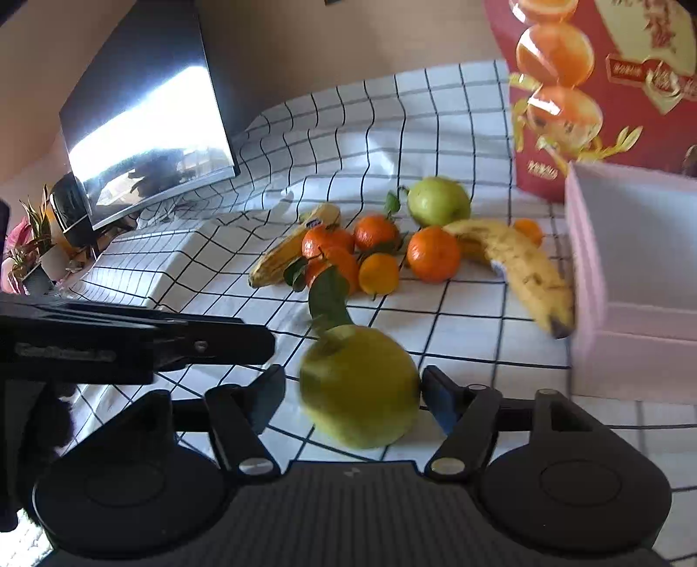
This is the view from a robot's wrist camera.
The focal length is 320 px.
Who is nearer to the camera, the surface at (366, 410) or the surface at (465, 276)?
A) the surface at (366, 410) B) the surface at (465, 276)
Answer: A
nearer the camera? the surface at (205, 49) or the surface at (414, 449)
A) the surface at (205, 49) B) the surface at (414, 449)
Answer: B
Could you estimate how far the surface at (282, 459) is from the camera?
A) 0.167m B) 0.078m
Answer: A
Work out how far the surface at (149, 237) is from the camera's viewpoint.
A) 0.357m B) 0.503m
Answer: B
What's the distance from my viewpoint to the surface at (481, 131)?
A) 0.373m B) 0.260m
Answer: A
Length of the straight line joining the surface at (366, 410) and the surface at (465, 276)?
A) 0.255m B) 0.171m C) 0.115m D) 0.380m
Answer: B
